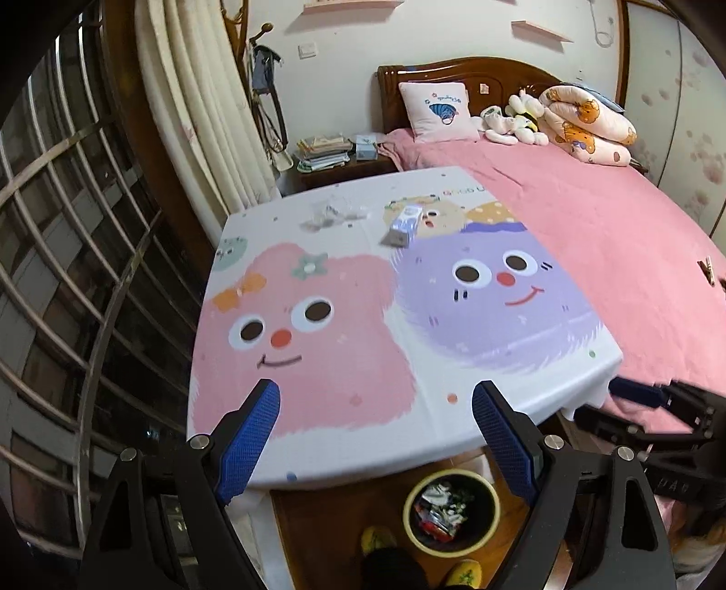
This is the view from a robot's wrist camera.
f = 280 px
[request] distance from camera to the point at column 610, row 344? Measure in centimeters.
[reply] Approx. 34.0 centimetres.
[request] Distance from the worktop at column 317, row 436 to the small carton at column 404, row 225? Measure in centimeters.
[reply] Approx. 41.2 centimetres.
[request] What depth does the camera see the point at column 445, row 384 at? Measure in centimeters.
[reply] Approx. 35.6 centimetres.
[request] Give me the depth of the small carton at column 404, row 225. Measure in centimeters.
[reply] Approx. 54.5 centimetres.
